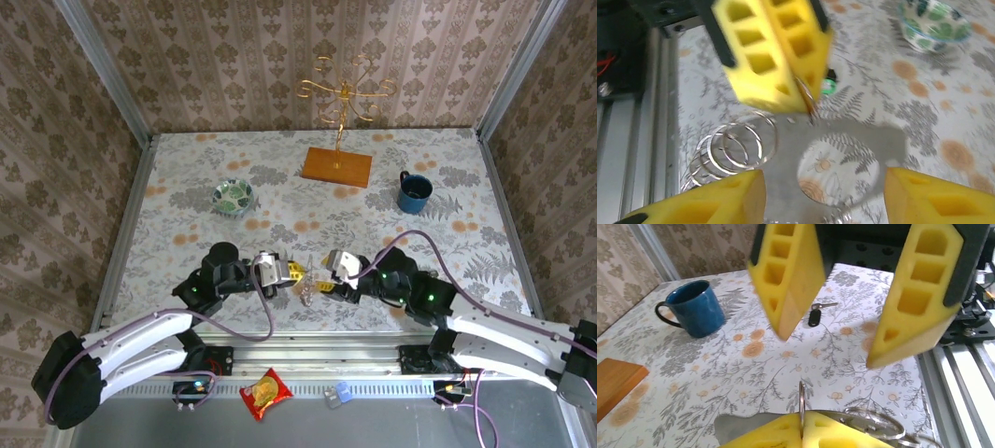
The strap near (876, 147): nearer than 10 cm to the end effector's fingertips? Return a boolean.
False
